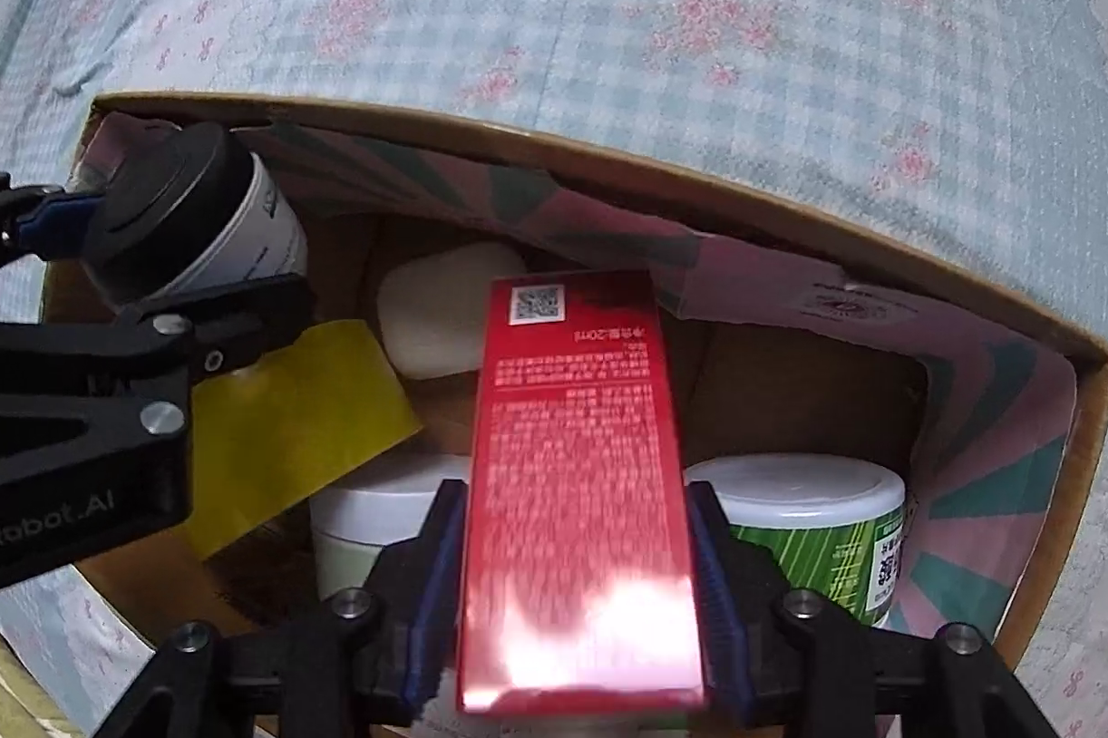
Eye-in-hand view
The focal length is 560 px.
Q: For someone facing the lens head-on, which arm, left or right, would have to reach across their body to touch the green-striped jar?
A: right
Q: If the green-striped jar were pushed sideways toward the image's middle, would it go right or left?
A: left
